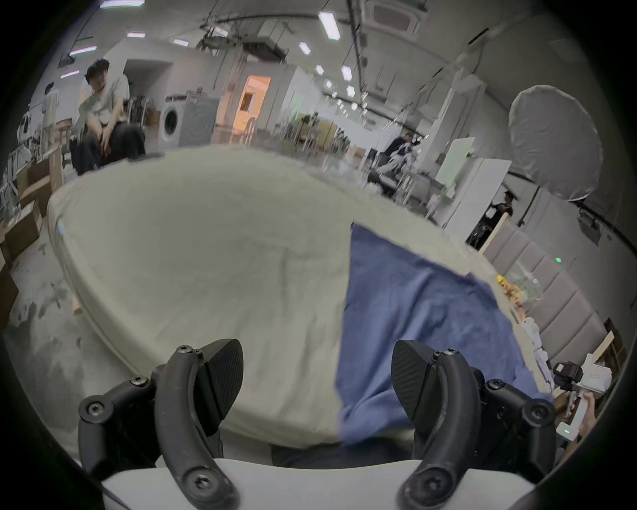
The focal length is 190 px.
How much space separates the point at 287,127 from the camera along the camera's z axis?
549.8cm

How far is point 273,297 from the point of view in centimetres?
23.8

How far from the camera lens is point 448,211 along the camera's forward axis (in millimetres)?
3305

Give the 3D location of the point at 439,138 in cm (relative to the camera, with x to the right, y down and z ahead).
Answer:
(361.8, -351.0, 421.4)

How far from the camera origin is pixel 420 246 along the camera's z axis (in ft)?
2.00

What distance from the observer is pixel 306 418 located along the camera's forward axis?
0.14m

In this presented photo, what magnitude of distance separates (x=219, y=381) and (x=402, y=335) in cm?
26.0

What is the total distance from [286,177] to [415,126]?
7.35 m

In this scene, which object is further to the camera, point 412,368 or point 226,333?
point 226,333

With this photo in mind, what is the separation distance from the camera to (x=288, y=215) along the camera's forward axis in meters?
0.43

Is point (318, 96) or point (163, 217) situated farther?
point (318, 96)

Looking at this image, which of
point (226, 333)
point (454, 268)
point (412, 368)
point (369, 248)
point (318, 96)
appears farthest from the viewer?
point (318, 96)

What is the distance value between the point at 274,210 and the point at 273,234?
0.345ft

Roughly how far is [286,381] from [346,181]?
102.2cm

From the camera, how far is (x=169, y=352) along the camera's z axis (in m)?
0.13

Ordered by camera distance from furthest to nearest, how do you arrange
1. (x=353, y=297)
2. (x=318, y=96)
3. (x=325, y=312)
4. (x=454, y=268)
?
1. (x=318, y=96)
2. (x=454, y=268)
3. (x=353, y=297)
4. (x=325, y=312)

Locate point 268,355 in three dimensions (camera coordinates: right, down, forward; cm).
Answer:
(-5.3, 10.4, 17.6)

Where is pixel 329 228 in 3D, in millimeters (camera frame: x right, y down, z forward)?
(25, -65, 447)

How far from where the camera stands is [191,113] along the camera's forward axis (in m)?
1.47

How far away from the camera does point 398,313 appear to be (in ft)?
0.94

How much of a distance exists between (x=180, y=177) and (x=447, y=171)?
4742 millimetres

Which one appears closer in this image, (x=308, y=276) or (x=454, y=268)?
(x=308, y=276)

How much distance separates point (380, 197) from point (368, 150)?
6226mm
